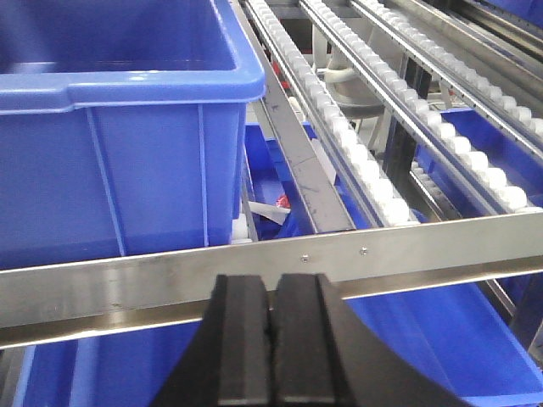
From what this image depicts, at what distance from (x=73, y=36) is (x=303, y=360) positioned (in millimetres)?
702

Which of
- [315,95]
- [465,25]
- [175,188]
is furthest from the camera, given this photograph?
[465,25]

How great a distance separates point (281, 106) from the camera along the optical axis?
540 mm

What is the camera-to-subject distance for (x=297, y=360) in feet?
0.265

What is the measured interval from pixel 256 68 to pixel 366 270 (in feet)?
0.729

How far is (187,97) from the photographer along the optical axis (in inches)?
10.29

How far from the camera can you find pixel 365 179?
1.568 feet

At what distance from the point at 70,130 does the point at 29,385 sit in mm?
549

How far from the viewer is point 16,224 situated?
0.311 meters

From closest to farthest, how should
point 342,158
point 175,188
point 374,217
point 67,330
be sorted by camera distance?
point 175,188
point 67,330
point 374,217
point 342,158

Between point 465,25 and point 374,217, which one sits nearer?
point 374,217

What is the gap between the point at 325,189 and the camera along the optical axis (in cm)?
41.3

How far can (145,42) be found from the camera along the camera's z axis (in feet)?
2.216

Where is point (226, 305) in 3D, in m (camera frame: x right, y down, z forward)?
(-0.010, 0.027, 0.097)

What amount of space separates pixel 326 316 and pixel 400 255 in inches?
12.57

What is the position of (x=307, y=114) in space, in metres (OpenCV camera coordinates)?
(0.055, -0.115, 0.635)

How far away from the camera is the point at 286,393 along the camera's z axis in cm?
7.2

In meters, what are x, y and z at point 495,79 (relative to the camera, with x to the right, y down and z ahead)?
(0.394, -0.194, 0.742)

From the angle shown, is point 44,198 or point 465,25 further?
point 465,25

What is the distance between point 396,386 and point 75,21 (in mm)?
713

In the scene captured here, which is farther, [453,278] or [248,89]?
[453,278]

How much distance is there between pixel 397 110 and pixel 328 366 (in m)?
0.614

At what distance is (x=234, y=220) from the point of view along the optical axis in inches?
15.34
